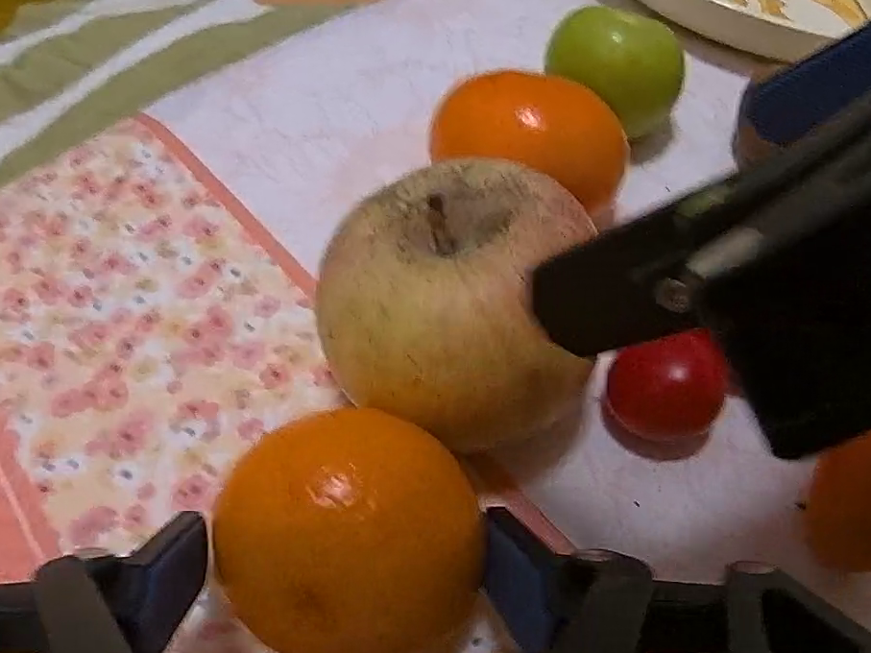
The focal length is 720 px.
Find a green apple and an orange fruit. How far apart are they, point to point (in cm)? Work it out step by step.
Green apple: pixel (630, 58), depth ≈ 21.5 cm
Orange fruit: pixel (347, 526), depth ≈ 12.6 cm
Gap in the image plane ≈ 16.5 cm
Depth gap = 21.5 − 12.6 = 8.9 cm
Distance = √(gap in the image plane² + depth gap²) = √(16.5² + 8.9²) = 18.7 cm
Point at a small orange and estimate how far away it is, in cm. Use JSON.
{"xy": [864, 492], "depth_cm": 14.0}
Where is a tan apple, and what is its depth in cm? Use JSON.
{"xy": [432, 335], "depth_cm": 14.7}
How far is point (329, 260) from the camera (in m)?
0.17
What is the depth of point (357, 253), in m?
0.16
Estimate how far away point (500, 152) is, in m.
0.19
